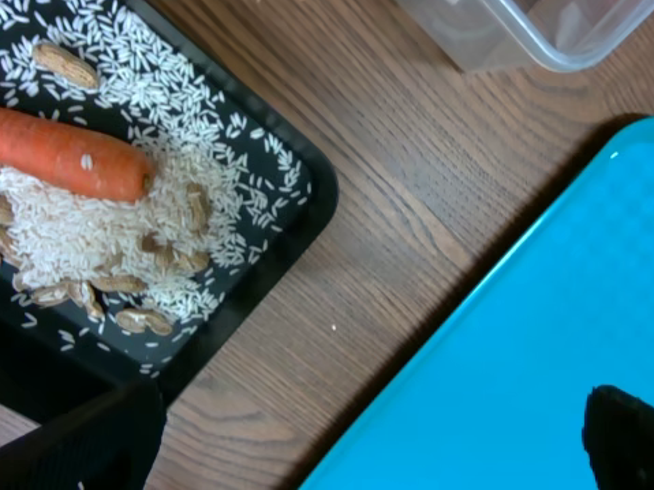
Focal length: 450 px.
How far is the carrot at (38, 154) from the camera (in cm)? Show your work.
True size ≈ 2.6 cm
Endpoints: (33, 175), (47, 120)
Size in the image = √((47 - 33)² + (175 - 120)²) = 57 px
Depth = focal length × true size / size in the image = 450 × 2.6 / 57 = 20.5 cm
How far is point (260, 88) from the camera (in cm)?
23.3
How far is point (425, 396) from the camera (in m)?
0.291
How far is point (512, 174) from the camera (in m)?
0.270
